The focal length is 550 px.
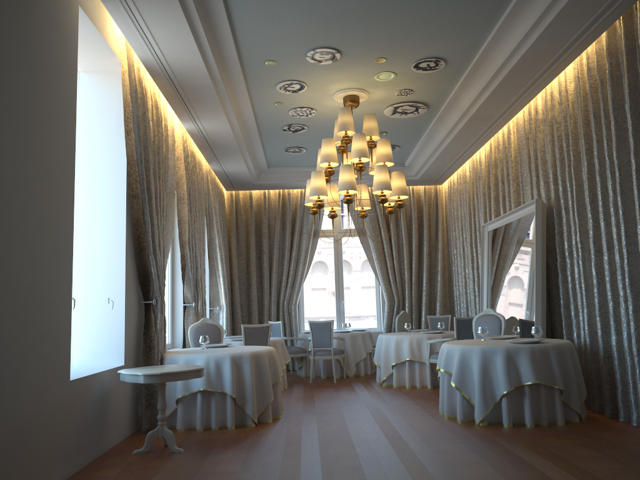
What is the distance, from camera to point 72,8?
15.9 feet

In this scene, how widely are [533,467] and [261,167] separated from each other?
8385 millimetres

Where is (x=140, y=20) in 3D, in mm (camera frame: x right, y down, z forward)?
(-1709, -2084, 5273)

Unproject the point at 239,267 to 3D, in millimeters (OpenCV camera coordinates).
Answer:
(-1846, 634, 12639)

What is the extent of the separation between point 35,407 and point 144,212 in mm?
2780

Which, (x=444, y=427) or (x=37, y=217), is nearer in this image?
(x=37, y=217)

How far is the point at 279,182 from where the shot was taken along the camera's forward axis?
12022mm

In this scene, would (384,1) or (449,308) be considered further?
(449,308)

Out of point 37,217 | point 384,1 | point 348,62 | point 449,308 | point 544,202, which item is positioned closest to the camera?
point 37,217

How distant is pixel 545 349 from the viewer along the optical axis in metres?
5.92

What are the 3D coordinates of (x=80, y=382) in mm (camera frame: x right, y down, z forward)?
(-2055, 1224, 4752)

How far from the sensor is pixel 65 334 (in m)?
4.48

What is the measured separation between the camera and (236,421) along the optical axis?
6.31 metres

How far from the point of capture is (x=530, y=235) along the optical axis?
24.7 ft

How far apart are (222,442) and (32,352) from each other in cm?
227

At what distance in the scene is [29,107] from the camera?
4.00 m

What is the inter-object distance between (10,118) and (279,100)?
4.73 meters

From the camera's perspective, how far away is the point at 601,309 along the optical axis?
6191mm

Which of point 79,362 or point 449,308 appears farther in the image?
point 449,308

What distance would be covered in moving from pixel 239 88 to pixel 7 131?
4.10 metres

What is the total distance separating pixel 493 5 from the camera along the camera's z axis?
5693 mm

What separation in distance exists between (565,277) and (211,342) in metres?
4.89

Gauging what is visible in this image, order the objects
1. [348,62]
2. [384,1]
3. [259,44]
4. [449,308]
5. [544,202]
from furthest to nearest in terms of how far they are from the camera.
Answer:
[449,308]
[544,202]
[348,62]
[259,44]
[384,1]
